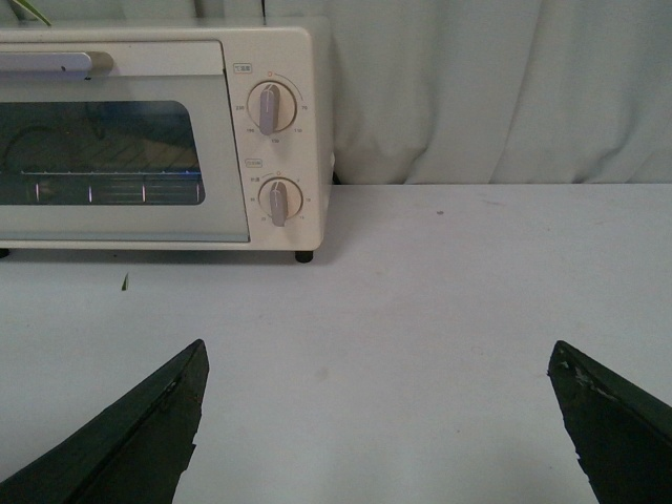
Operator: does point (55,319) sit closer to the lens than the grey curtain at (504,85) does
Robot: yes
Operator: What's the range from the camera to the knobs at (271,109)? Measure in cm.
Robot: 30.3 cm
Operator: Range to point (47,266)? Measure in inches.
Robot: 16.3 in
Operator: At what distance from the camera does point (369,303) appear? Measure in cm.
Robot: 36.4 cm
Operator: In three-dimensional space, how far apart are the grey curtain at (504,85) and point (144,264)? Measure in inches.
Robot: 17.9 in
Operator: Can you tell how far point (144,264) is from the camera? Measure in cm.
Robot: 41.8 cm
